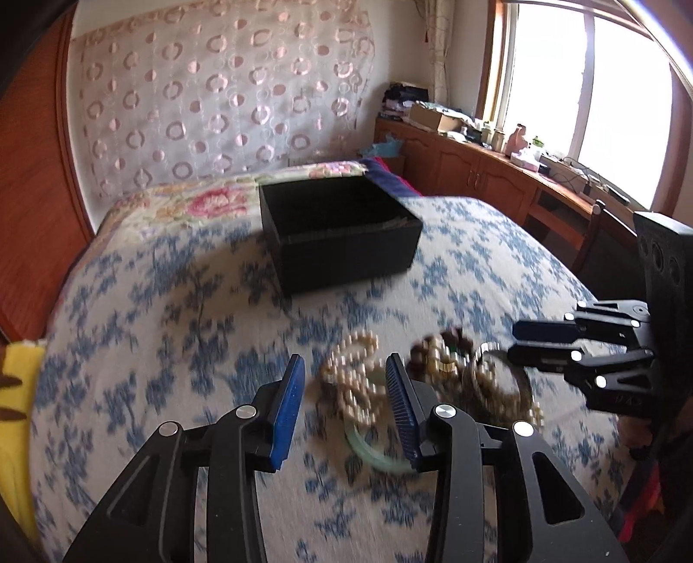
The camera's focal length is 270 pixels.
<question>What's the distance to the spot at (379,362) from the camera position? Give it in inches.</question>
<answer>6.7 inches</answer>
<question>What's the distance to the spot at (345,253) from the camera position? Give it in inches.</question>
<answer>8.3 inches</answer>
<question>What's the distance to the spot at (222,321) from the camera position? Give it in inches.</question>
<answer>7.7 inches</answer>
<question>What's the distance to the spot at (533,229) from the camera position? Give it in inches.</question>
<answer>46.6 inches</answer>
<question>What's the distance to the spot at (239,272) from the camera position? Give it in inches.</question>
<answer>9.5 inches</answer>
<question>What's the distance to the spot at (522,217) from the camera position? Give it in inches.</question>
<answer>43.8 inches</answer>
